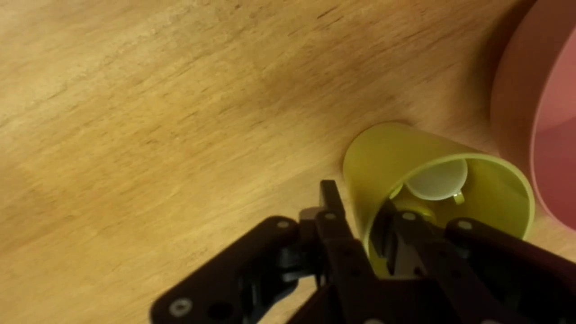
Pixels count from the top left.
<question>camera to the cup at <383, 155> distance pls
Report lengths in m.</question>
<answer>0.171 m</answer>
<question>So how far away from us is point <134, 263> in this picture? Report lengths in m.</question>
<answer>0.232 m</answer>
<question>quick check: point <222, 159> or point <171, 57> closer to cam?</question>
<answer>point <171, 57></answer>
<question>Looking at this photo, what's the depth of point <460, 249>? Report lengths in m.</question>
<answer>0.115 m</answer>
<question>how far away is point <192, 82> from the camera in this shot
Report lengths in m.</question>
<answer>0.186 m</answer>
